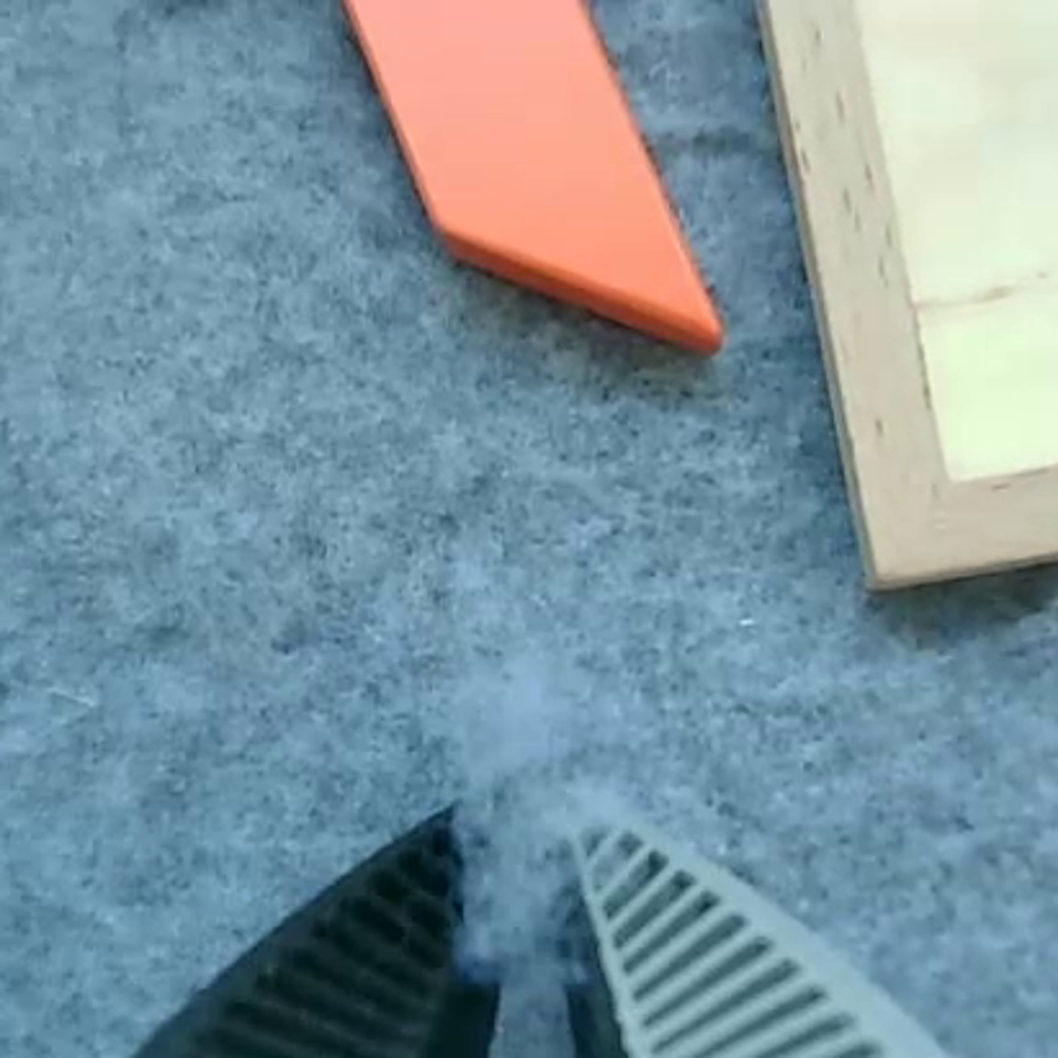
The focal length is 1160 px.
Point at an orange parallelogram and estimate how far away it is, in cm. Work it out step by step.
Position in the image: (536, 178)
Opposite edges: (430, 218), (636, 130)
Apparent span = √((636 - 430)² + (218 - 130)²) = 224 px
True span ≈ 2.4 cm
Depth = focal length · true span / apparent span = 1160 · 2.4 / 224 = 12.4 cm
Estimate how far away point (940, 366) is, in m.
0.13
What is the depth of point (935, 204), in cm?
13.0
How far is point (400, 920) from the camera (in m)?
0.11
